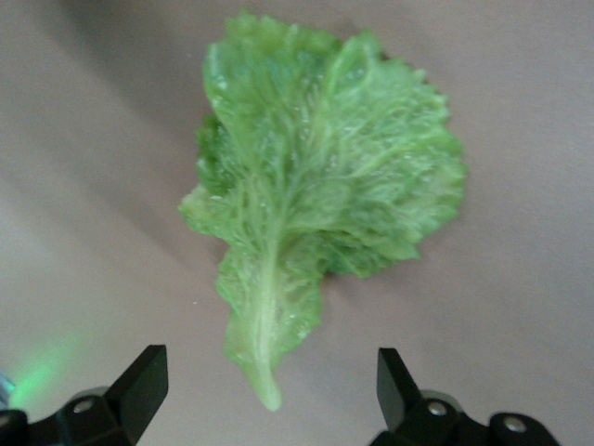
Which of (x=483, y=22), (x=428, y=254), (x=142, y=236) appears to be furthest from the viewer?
(x=142, y=236)

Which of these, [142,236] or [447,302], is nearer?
[447,302]

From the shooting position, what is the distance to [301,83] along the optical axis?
0.441 ft

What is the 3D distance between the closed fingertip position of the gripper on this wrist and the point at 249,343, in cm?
1.5

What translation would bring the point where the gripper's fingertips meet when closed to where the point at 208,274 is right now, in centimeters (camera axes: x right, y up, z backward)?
(-4.4, 3.0, -5.1)

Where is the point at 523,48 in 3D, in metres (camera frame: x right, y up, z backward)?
(0.075, 0.059, -0.119)

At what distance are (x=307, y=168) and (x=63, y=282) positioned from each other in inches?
9.05

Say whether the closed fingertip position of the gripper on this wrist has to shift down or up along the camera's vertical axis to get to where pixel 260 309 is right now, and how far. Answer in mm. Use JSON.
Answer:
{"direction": "up", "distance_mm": 20}

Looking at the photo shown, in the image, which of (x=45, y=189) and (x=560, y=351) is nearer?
(x=560, y=351)

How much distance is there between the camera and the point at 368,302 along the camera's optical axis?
186 millimetres

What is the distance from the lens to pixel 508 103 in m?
0.127

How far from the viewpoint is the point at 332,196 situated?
0.464 ft

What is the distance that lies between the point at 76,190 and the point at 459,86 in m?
0.216

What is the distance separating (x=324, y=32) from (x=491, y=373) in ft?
0.586

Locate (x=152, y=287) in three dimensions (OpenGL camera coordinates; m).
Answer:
(-0.097, -0.042, -0.237)

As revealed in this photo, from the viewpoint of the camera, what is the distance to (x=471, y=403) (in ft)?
0.638

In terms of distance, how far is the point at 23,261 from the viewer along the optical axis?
273 millimetres

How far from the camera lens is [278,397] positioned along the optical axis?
177mm

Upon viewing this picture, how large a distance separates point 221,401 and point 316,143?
224 millimetres

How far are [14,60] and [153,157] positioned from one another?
3.54 inches

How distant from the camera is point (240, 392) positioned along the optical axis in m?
0.259

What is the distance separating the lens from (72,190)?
219 millimetres

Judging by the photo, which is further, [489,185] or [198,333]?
[198,333]

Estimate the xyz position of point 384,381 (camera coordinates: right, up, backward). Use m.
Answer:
(0.032, -0.060, -0.136)

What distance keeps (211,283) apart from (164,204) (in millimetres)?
54

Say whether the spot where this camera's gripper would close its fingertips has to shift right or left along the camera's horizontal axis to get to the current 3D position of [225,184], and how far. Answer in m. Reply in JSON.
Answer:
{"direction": "left", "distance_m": 0.024}

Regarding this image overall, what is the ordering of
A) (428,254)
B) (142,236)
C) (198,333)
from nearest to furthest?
(428,254) → (142,236) → (198,333)
